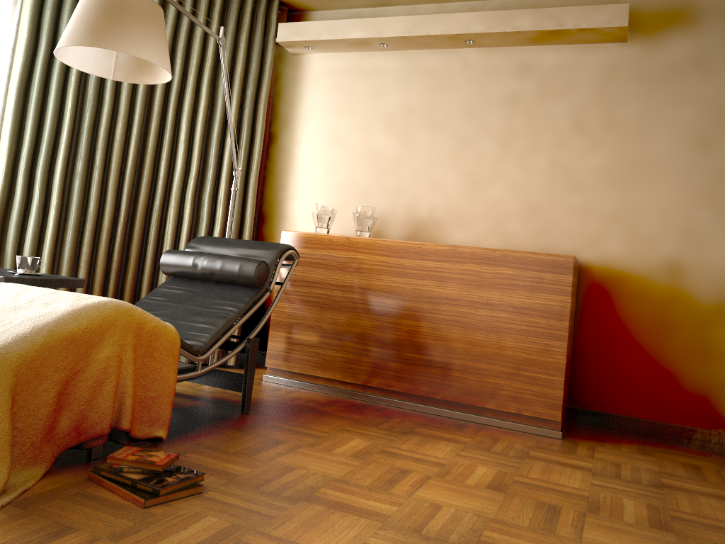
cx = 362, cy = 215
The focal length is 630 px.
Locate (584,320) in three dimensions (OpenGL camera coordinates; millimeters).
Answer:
(1232, -582, -3472)

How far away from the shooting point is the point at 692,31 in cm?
346

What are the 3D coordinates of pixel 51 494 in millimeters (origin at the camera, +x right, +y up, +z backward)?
(-848, -760, -1704)

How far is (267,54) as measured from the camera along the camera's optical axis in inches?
166

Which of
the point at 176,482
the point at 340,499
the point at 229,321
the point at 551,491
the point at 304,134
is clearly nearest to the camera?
the point at 176,482

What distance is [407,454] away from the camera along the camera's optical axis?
97.8 inches

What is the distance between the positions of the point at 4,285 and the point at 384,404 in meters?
1.98

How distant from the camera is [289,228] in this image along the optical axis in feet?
13.9

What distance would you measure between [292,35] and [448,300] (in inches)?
81.1

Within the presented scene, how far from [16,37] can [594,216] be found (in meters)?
3.52

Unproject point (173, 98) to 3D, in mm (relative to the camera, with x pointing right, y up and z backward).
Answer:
(-1197, 741, -3969)

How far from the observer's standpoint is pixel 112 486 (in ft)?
5.81

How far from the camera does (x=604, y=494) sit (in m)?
2.26

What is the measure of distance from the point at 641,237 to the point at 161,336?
2550 millimetres

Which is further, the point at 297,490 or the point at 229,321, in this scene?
the point at 229,321

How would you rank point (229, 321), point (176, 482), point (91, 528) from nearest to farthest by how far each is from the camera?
1. point (91, 528)
2. point (176, 482)
3. point (229, 321)

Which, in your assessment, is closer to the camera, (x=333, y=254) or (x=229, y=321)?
(x=229, y=321)

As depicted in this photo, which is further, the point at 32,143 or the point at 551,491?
the point at 32,143

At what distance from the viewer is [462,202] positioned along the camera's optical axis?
3816 millimetres

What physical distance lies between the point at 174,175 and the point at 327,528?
2777 mm

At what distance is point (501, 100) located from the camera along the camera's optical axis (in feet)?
12.5

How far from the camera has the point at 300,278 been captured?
367 centimetres

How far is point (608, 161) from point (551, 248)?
22.9 inches
